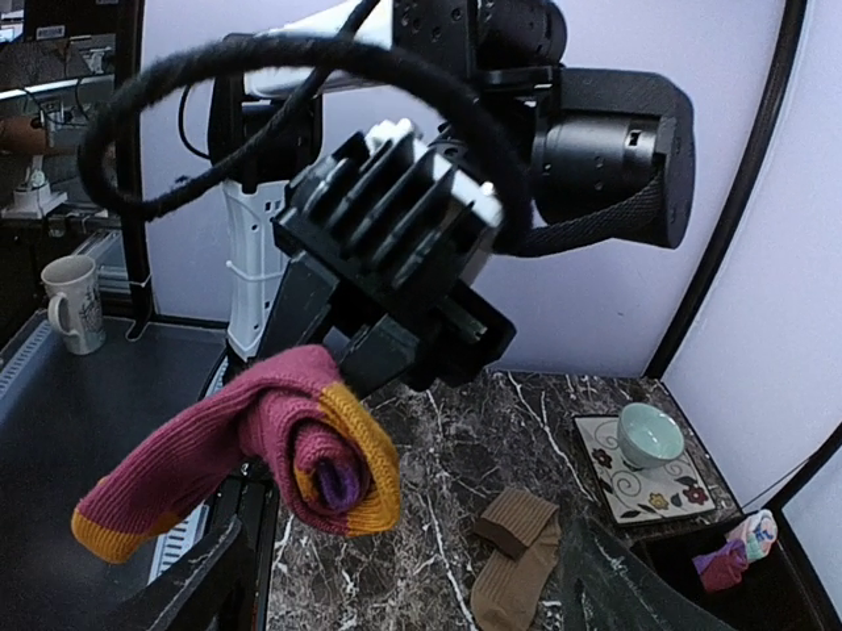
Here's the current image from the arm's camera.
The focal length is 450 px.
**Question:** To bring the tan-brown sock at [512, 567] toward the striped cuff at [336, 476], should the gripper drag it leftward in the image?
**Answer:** yes

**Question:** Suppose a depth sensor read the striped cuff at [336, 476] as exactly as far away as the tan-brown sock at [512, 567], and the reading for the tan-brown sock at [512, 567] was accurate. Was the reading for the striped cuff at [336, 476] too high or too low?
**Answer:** too high

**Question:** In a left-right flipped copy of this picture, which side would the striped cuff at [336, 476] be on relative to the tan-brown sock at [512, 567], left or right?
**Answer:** right

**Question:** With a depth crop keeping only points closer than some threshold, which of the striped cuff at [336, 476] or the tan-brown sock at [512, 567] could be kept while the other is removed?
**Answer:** the striped cuff

